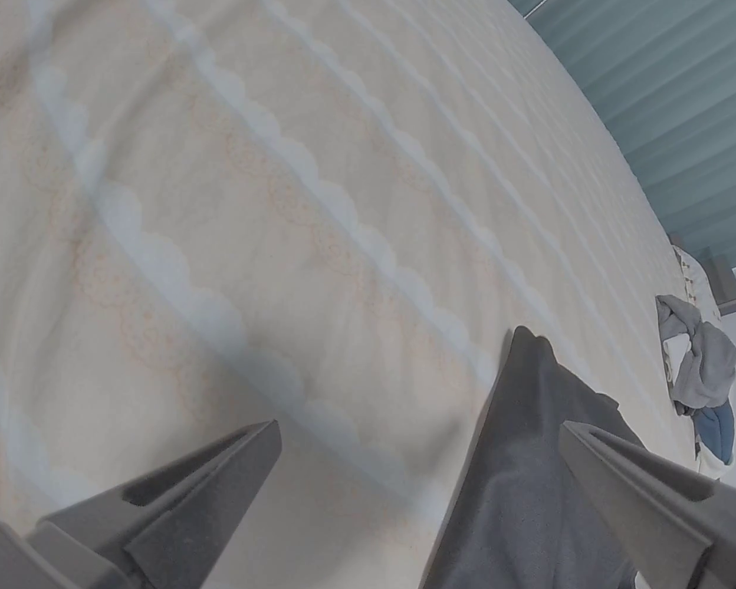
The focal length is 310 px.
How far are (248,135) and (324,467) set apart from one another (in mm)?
144

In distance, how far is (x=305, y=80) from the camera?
0.508ft

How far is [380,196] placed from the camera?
6.25 inches

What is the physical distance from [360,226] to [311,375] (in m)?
0.07

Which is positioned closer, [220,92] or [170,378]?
[170,378]

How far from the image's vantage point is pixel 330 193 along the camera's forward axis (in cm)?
14.4

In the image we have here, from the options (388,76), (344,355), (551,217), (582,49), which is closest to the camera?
(344,355)

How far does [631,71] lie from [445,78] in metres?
1.33

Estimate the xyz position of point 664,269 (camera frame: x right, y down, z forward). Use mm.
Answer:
(819, -63, 609)

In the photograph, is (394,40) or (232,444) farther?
(394,40)

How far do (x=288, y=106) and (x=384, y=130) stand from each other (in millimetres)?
60

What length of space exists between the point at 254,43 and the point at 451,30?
28.4cm

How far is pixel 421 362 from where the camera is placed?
0.465 ft

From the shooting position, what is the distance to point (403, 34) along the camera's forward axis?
0.23 m

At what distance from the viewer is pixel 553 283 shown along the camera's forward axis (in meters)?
0.23

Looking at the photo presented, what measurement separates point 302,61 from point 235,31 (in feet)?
0.15

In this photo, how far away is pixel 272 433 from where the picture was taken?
0.302ft

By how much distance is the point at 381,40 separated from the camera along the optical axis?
0.21 meters

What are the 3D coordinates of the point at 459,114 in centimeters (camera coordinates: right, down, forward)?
(7.3, -15.4, 22.7)

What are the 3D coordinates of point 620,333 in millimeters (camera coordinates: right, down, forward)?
(292, 49, 283)

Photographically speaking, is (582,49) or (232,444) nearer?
(232,444)

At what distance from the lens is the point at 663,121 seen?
81.1 centimetres

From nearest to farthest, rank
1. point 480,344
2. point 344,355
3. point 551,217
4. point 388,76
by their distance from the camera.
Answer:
point 344,355 → point 480,344 → point 388,76 → point 551,217
